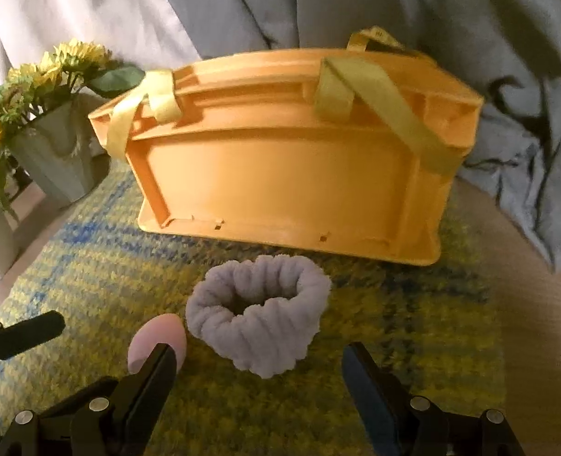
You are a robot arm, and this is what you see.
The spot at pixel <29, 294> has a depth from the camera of 0.225 m.
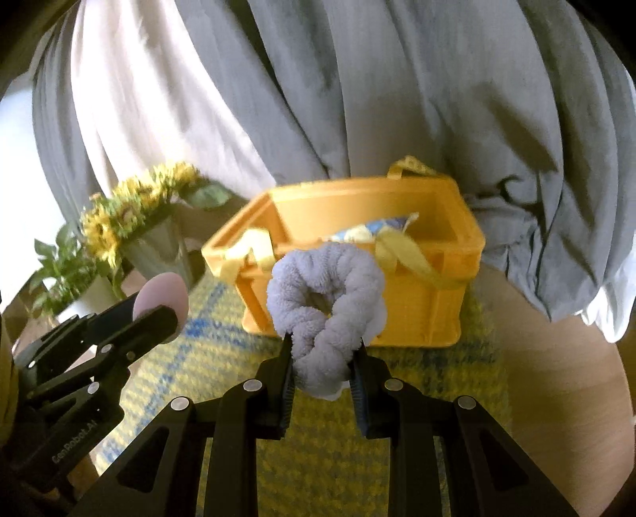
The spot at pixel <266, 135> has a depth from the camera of 0.346 m.
